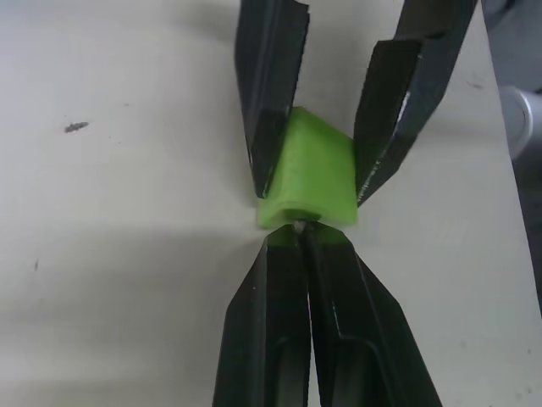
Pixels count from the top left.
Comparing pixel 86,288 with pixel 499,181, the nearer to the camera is pixel 86,288.
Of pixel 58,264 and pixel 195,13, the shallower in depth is pixel 58,264.
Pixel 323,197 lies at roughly 4 inches from the camera.
